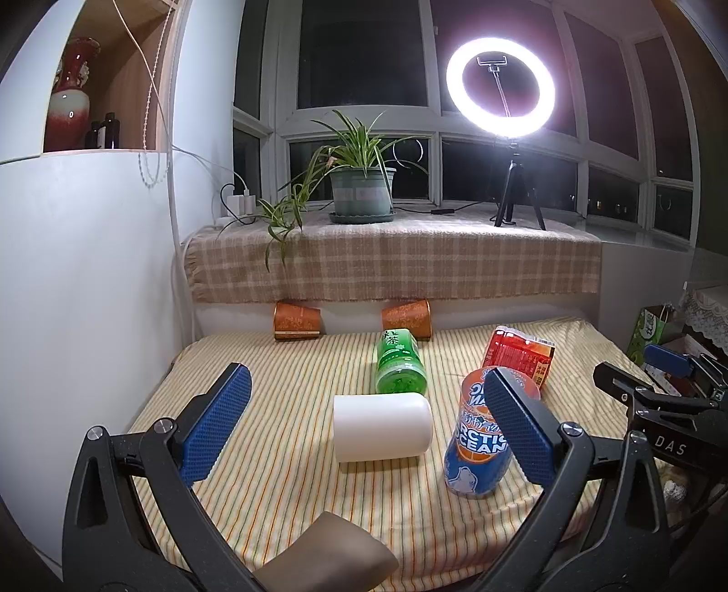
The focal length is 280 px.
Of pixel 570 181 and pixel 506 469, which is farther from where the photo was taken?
pixel 570 181

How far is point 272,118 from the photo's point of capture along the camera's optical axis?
39.95 inches

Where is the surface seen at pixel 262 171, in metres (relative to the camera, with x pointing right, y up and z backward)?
(-0.444, 0.508, -1.089)

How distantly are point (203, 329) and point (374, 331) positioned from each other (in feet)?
1.257

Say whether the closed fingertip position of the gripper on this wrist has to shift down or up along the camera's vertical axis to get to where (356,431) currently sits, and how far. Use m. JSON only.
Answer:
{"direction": "down", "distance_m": 0.097}

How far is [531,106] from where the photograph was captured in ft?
1.489

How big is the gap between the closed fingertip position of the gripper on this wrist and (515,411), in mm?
74

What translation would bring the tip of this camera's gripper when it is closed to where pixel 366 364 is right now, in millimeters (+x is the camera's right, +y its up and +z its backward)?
(4, -87, -312)

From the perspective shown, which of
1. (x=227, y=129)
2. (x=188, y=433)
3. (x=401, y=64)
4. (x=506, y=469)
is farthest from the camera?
(x=401, y=64)

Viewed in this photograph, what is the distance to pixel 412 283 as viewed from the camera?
0.517m

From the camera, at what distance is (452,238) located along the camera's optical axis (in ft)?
1.600

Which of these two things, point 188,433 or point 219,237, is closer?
point 188,433

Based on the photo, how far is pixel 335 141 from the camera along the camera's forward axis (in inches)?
44.31

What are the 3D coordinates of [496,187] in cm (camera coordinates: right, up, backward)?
(63.4, 48.7, -118.5)

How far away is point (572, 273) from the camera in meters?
0.505

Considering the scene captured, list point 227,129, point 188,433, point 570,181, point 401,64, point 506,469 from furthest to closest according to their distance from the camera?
1. point 570,181
2. point 401,64
3. point 227,129
4. point 506,469
5. point 188,433

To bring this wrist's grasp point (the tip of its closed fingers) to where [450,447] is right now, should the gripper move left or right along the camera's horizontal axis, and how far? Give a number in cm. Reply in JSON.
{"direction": "right", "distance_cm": 7.9}

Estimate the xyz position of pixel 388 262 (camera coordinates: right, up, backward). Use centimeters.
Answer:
(4.3, 4.7, -50.5)

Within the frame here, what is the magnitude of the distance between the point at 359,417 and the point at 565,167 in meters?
1.610

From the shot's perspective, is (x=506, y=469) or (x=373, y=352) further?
(x=373, y=352)

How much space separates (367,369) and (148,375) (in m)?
0.406

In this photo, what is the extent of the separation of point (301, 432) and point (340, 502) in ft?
0.358

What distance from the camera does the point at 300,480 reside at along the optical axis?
237 mm

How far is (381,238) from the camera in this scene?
0.490m

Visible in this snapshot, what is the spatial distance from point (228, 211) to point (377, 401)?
647 millimetres

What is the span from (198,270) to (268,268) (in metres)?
0.162

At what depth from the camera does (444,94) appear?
1012 mm
